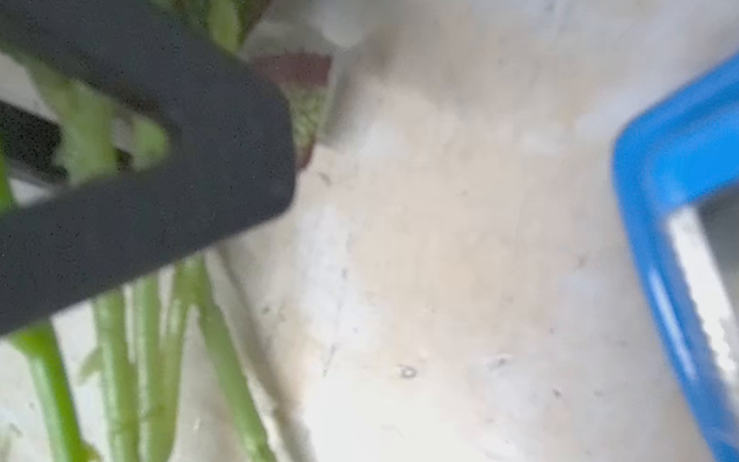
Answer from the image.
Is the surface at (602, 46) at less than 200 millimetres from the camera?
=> Yes
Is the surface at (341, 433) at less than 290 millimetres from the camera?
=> Yes
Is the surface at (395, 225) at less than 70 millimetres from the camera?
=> No
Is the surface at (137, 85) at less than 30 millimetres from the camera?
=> No
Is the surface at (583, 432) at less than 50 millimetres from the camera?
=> No
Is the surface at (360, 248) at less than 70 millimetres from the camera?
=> No
